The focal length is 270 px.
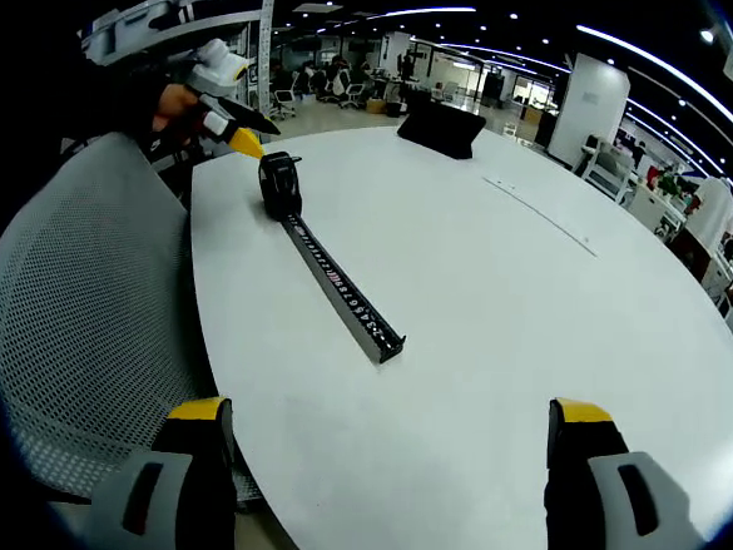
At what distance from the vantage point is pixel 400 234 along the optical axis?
0.352 m

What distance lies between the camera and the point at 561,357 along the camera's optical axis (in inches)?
8.70

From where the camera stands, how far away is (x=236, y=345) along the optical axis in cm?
21.9

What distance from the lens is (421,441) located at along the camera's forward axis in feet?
0.558

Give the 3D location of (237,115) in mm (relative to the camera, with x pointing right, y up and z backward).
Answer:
(-197, 237, -312)

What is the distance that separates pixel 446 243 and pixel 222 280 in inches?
11.28

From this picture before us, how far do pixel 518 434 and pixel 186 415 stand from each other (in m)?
0.234

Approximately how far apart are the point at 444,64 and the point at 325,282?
6.585 meters

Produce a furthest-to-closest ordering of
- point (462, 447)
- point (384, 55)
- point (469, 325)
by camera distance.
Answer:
point (384, 55) → point (469, 325) → point (462, 447)

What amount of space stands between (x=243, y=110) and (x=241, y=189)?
155 mm

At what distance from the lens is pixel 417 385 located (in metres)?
0.205

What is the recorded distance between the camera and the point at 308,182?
1.493 ft

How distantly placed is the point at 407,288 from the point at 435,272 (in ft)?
0.147

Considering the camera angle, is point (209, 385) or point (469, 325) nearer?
point (209, 385)

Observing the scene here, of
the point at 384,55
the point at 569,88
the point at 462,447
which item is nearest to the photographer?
the point at 462,447

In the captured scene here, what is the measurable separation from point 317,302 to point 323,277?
1.10 inches

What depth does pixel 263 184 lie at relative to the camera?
354 mm

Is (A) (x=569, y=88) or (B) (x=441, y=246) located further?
(A) (x=569, y=88)

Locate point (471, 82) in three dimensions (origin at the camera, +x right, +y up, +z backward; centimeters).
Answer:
(235.2, 451.8, -461.6)

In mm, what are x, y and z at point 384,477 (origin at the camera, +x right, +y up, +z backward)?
(10, -145, -149)

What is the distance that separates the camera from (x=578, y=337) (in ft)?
0.783

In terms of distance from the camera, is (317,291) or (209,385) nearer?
(209,385)

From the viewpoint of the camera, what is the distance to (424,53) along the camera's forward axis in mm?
4313
